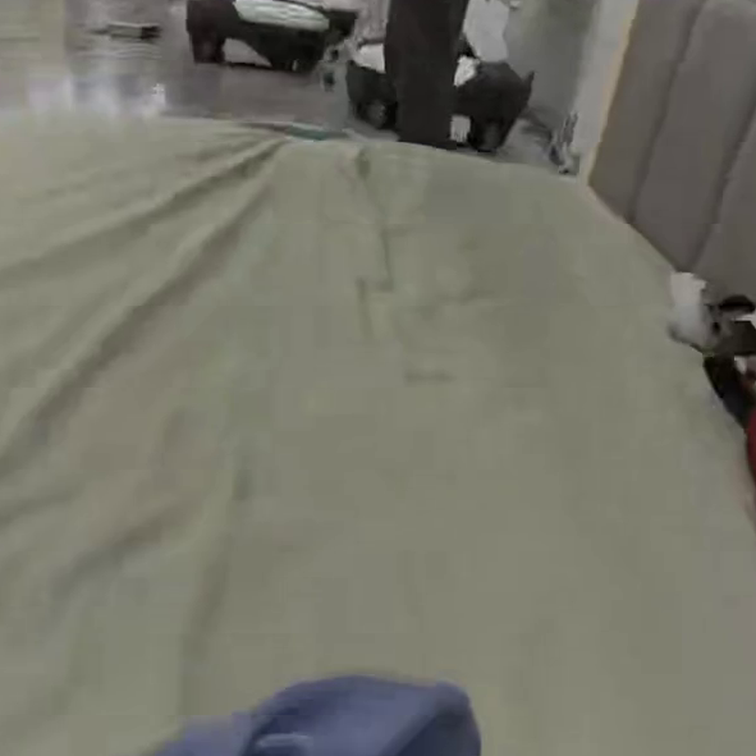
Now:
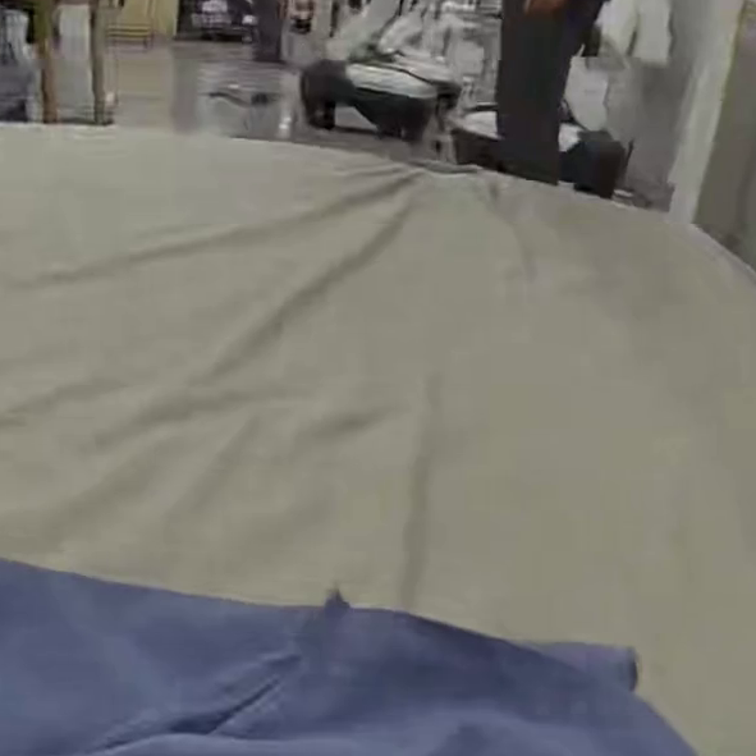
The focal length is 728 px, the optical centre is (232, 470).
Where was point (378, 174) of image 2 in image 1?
[233, 150]
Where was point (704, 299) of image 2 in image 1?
[592, 295]
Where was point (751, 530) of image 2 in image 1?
[616, 633]
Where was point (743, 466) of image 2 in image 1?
[617, 539]
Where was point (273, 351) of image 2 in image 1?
[70, 437]
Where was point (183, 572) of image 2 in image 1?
out of view
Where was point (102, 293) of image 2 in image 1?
out of view
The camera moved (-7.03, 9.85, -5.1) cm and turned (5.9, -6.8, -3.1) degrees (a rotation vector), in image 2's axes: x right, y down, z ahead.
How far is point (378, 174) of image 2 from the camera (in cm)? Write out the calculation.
In image 1: (233, 150)
Lens distortion: too large to triangulate
Estimated depth ≈ 91.0 cm
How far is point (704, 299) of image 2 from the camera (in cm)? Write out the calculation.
In image 1: (592, 295)
Lens distortion: too large to triangulate
Estimated depth ≈ 66.6 cm
